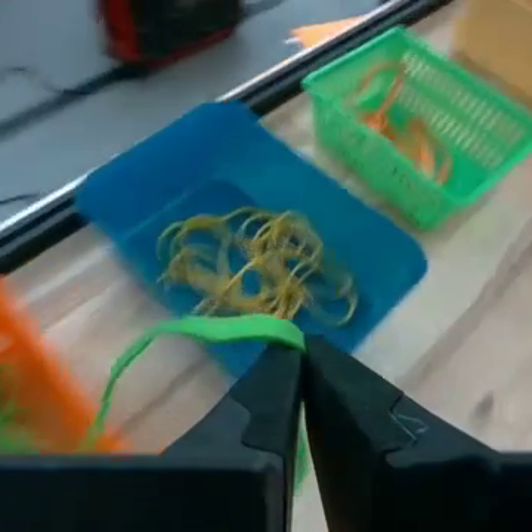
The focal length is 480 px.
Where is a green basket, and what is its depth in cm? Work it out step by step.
Pixel: (486, 130)
Edge pixels: (368, 184), (458, 67)
Size in pixels = sqrt((458 - 368)^2 + (184 - 67)^2) = 148 px
Real size: about 11.7 cm
Distance from the camera = focal length * real size / size in pixels = 480 * 11.7 / 148 = 37.9 cm
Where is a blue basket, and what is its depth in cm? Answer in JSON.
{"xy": [212, 167], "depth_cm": 36.5}
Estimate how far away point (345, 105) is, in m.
0.403
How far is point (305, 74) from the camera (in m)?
0.416
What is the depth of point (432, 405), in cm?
29.7
